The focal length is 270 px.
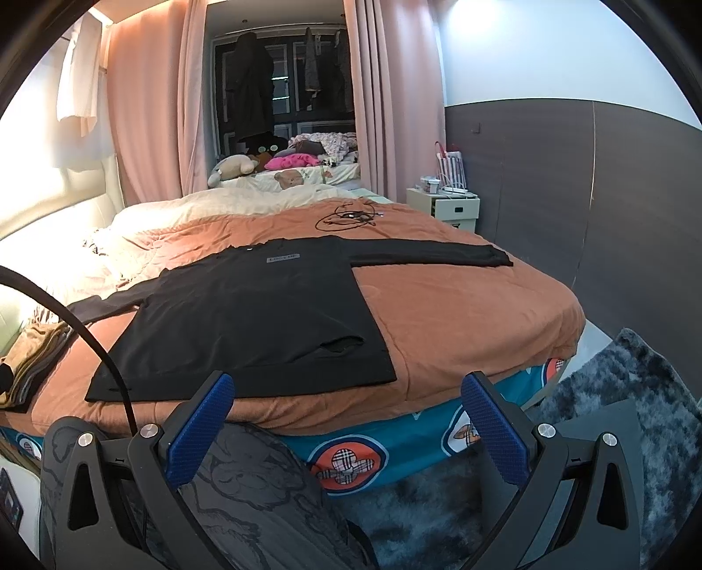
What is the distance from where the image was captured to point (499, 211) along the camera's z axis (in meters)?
1.789

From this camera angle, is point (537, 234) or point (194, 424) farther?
point (537, 234)

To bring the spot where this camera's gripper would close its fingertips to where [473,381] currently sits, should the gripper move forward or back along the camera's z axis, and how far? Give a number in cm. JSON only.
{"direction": "back", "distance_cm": 2.9}

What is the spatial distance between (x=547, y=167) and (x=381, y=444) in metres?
1.811

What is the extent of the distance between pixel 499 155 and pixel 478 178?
315mm

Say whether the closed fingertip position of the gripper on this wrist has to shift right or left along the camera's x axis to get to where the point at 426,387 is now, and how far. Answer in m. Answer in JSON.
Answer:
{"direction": "right", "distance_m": 0.110}

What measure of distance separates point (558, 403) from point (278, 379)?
892 mm

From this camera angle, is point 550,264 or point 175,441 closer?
point 175,441

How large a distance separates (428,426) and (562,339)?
0.360 metres

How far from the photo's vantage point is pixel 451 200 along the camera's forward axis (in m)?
1.783

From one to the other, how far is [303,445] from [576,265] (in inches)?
67.50

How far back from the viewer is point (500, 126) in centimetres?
151.5

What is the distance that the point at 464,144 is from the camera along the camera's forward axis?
1951 mm

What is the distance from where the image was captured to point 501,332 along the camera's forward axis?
404 mm

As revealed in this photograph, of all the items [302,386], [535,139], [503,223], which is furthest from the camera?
[503,223]

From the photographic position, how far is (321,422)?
33.9 cm

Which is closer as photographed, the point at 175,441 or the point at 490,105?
the point at 175,441

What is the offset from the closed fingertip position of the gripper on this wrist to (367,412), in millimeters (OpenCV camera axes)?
(25, 124, 230)

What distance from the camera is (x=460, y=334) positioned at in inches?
15.92

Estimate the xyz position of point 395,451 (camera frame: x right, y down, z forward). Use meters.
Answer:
(0.084, 0.271, 0.423)

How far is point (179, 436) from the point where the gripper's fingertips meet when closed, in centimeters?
8.3

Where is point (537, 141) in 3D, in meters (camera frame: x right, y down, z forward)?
(1.225, -1.005, 1.256)

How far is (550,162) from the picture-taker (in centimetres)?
121.7

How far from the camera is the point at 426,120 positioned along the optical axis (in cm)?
181.0

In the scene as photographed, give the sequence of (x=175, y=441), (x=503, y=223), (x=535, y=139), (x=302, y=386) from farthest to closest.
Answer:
1. (x=503, y=223)
2. (x=535, y=139)
3. (x=302, y=386)
4. (x=175, y=441)

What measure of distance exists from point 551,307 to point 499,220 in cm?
165.9

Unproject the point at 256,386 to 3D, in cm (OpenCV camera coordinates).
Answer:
(-11.5, 11.2, 31.8)
